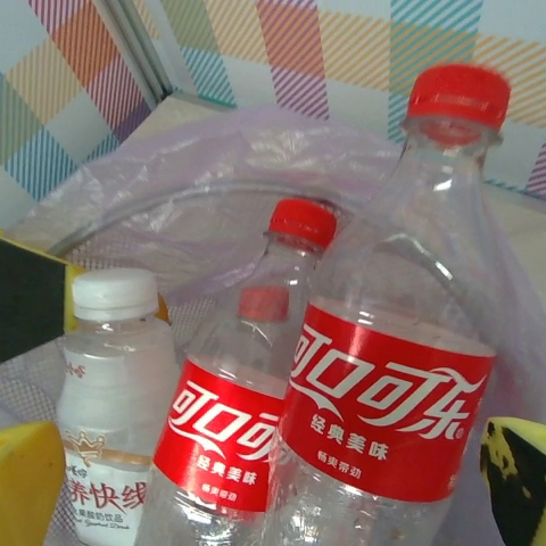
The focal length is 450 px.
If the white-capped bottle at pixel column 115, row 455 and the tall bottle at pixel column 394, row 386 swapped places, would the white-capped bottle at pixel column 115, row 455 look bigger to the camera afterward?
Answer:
yes
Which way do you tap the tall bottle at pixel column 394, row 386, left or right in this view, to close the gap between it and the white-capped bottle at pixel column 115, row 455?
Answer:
left
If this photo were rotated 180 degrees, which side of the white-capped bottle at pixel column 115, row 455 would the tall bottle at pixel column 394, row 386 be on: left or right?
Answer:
left
